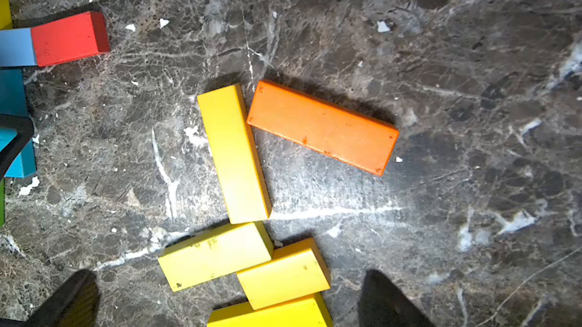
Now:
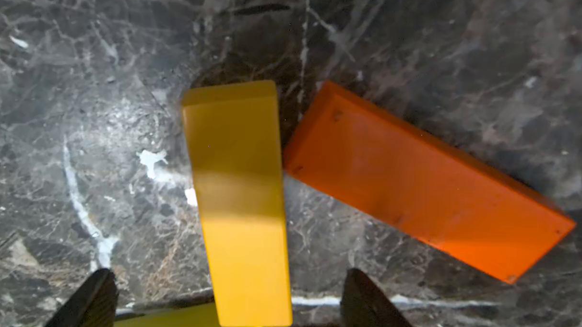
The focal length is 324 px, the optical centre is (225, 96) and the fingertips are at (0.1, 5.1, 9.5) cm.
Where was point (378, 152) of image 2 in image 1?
[284, 105]
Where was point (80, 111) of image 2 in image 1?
[159, 111]
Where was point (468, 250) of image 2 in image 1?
[348, 155]
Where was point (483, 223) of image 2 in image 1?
[349, 137]
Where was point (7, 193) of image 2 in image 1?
[127, 160]
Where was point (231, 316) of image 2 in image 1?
[236, 217]
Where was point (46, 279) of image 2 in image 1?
[143, 214]
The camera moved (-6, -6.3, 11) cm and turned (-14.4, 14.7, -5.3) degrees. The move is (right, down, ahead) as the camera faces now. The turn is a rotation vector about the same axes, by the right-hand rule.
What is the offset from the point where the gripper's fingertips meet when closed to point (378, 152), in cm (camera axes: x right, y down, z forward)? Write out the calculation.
Same point in image 1: (284, 105)
Lens distortion: small
Corrected for the turn = (284, 105) rotated by (14.4, -14.7, 5.3) degrees = (203, 24)
Parallax in x = 203 - 378 = -175 px
Pixels from centre = 203 - 225 = -22 px
Depth = (focal length * move right - pixels from centre * move ahead) / parallax = (324 * (-6) - (-22) * 11) / (-175) = (-1944 - (-242)) / (-175) = -1702 / (-175) = 9.7 cm
Right of the camera = (x - centre x) * depth / focal length = (378 - 225) * 9.7 / 324 = 4.6 cm
Down from the camera = (y - centre y) * depth / focal length = (152 - 96) * 9.7 / 324 = 1.7 cm
Offset = (right, down, depth) - fingertips = (4.6, 1.7, 9.7) - (0.1, 5.1, 9.5) = (4.5, -3.4, 0.2) cm
Between the fingers? no
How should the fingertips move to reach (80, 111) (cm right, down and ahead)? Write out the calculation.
Same point in image 1: (159, 111)
Lens distortion: small
Corrected for the turn = (159, 111) rotated by (14.4, -14.7, 5.3) degrees = (65, 15)
Parallax in y = 15 - 111 = -96 px
Pixels from centre = 15 - 96 = -81 px
Depth = (focal length * move down - pixels from centre * move ahead) / parallax = (324 * (-6.3) - (-81) * 11) / (-96) = (-2041.2 - (-891)) / (-96) = -1150.2 / (-96) = 12.0 cm
Right of the camera = (x - centre x) * depth / focal length = (80 - 225) * 12.0 / 324 = -5.4 cm
Down from the camera = (y - centre y) * depth / focal length = (111 - 96) * 12.0 / 324 = 0.6 cm
Offset = (right, down, depth) - fingertips = (-5.4, 0.6, 12.0) - (0.1, 5.1, 9.5) = (-5.5, -4.5, 2.5) cm
Between the fingers? no
